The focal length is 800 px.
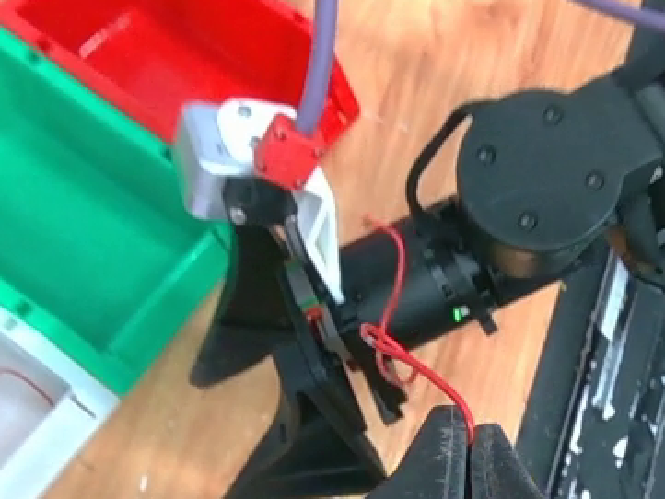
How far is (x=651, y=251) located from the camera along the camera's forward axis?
324 mm

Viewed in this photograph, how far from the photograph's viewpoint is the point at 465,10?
63.2 centimetres

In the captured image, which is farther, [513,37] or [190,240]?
[513,37]

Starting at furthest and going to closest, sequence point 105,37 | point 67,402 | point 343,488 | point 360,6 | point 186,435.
1. point 360,6
2. point 105,37
3. point 186,435
4. point 67,402
5. point 343,488

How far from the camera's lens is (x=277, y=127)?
280 millimetres

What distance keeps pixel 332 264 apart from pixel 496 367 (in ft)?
0.840

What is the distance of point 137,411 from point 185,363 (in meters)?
0.040

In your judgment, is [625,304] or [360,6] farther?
[360,6]

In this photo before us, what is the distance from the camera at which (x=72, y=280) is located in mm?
515

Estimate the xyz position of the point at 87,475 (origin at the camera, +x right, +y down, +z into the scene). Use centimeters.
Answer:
(-14.0, 13.2, 47.8)

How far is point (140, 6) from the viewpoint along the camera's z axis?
583 millimetres

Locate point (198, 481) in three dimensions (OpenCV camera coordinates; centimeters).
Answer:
(-7.9, 13.9, 48.4)

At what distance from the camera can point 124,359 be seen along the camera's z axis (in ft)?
1.516

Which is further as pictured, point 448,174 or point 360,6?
point 360,6

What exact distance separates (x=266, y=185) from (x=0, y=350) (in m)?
0.284

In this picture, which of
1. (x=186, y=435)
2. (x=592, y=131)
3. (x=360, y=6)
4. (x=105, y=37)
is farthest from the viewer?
(x=360, y=6)

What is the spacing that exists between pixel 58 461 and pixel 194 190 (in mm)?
229

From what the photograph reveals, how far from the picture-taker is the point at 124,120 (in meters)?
0.472

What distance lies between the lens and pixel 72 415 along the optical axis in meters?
0.451

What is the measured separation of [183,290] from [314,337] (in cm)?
19.6

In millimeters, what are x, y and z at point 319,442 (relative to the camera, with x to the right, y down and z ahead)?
(-5, 81, 335)

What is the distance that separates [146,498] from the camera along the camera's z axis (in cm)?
47.8

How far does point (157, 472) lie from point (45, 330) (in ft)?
0.376
